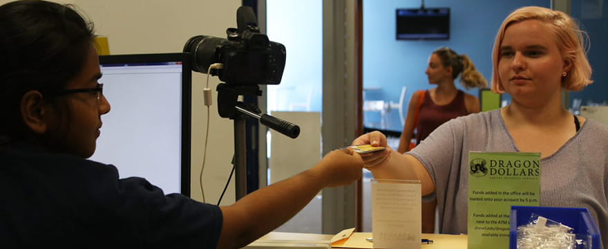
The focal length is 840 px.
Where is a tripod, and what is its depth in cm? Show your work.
Location: (240, 128)
Edge pixels: (242, 86), (246, 194)
Size in the image = √((246 - 242)² + (194 - 86)²) = 108 px
True size ≈ 22.2 cm
Distance from the camera = focal length · true size / size in the image = 840 · 22.2 / 108 = 172.7 cm
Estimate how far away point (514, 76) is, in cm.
221.5
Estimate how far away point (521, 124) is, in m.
2.28
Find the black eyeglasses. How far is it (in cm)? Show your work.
Location: (79, 90)
Edge pixels: (54, 94), (103, 90)
Size in the image = √((103 - 54)² + (94 - 90)²) = 49 px
True size ≈ 8.8 cm
Distance from the camera = focal length · true size / size in the image = 840 · 8.8 / 49 = 150.9 cm
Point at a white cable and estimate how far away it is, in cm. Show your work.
Location: (206, 103)
Edge pixels: (202, 201), (212, 64)
Size in the image = √((212 - 202)² + (201 - 64)²) = 137 px
True size ≈ 28.7 cm
Distance from the camera = focal length · true size / size in the image = 840 · 28.7 / 137 = 176.0 cm
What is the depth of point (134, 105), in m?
1.81
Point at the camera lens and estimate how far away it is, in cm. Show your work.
Location: (202, 51)
Edge pixels: (195, 70), (209, 36)
Size in the image = √((209 - 195)² + (70 - 36)²) = 37 px
True size ≈ 7.8 cm
Distance from the camera = focal length · true size / size in the image = 840 · 7.8 / 37 = 177.1 cm
